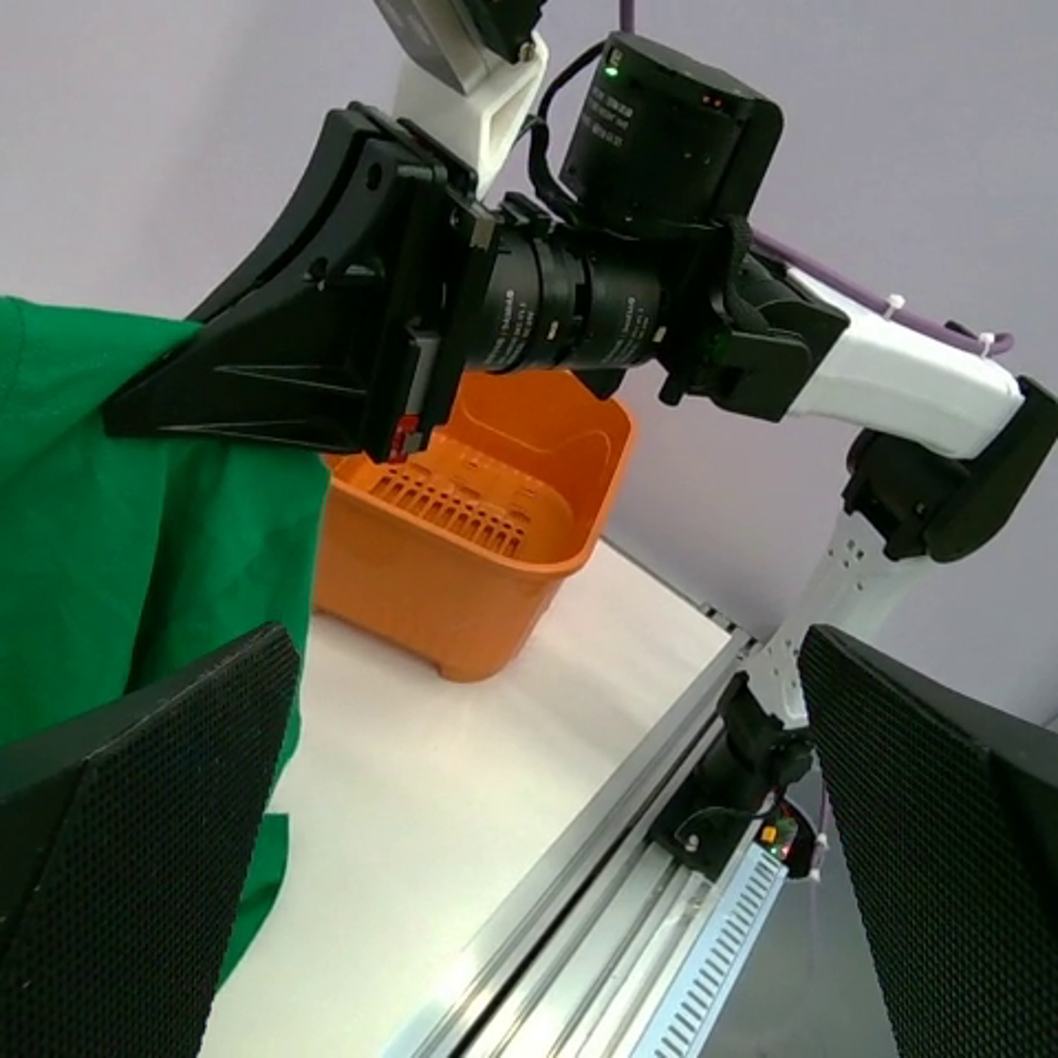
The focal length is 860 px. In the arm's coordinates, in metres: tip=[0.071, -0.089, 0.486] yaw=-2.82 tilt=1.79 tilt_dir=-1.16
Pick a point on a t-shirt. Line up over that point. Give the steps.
T-shirt: at (49, 563)
Spot straight below the gripper: below the image
Offset right in the image ≈ -0.128 m
Offset up in the image ≈ 0.104 m
Image right, in the arm's axes = (cos(yaw), sin(yaw)) = (cos(-2.82), sin(-2.82)) = (-0.949, -0.316)
Image up, in the arm's axes = (-sin(yaw), cos(yaw)) = (0.316, -0.949)
Move = offset right × image right + offset up × image up = -0.128 × (-0.949, -0.316) + 0.104 × (0.316, -0.949) = (0.154, -0.058) m
New position = tip + move = (0.071, -0.089) + (0.154, -0.058) = (0.225, -0.147) m
Distance to move = √(0.154² + (-0.058)²) = 0.165 m
Lined up before the move (within 0.02 m)? 0.165 ≥ 0.02, so no
